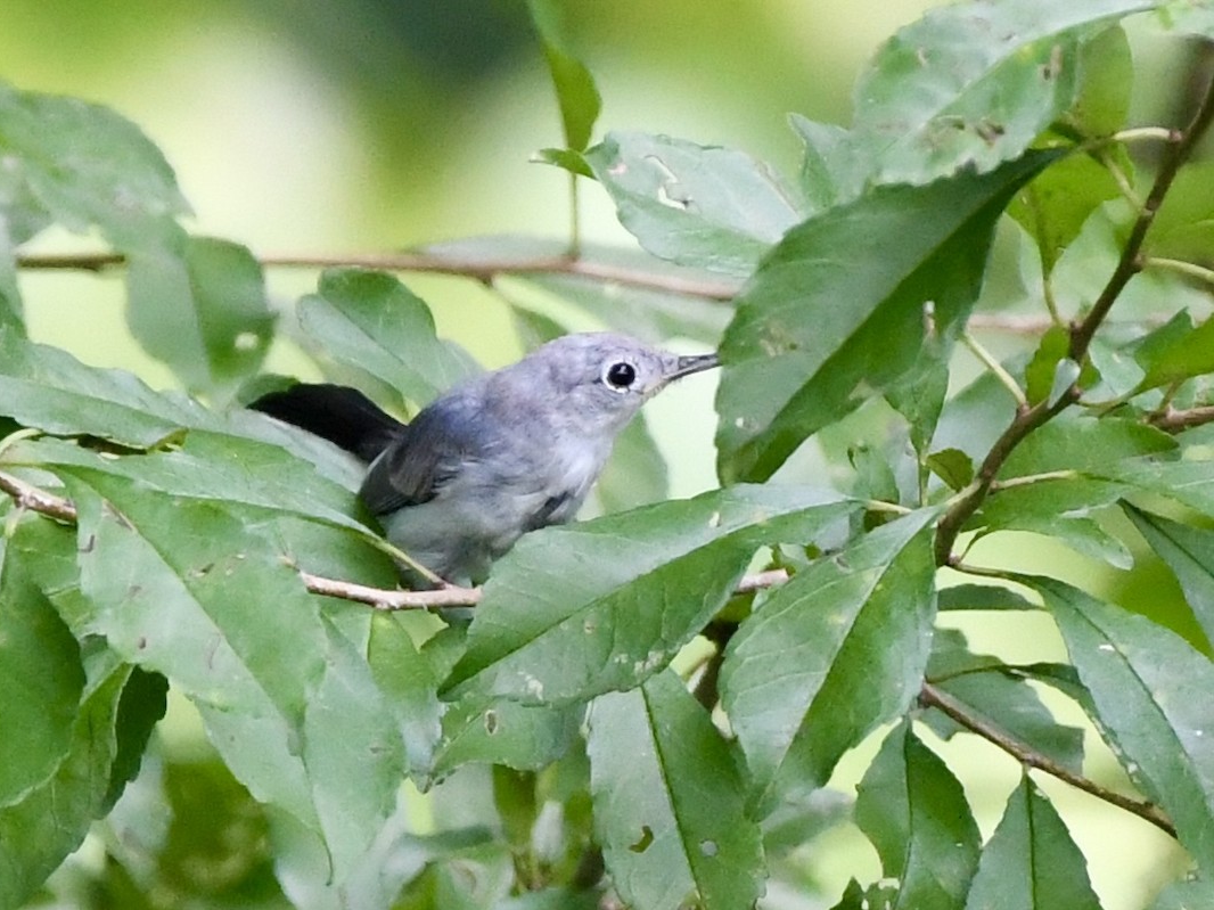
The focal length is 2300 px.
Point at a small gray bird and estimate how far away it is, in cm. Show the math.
Position in the image: (492, 447)
Endpoints: (361, 488), (714, 365)
Size in the image = √((714 − 361)² + (488 − 365)²) = 374 px
Actual size ≈ 7.7 cm
Distance = focal length × actual size / size in the image = 2300 × 7.7 / 374 = 47.4 cm
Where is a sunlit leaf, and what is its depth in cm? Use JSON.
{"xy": [51, 158], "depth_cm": 45.2}
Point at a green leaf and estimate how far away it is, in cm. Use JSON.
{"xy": [107, 402], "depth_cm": 35.5}
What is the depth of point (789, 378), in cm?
31.2
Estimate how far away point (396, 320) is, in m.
0.43
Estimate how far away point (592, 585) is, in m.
0.32
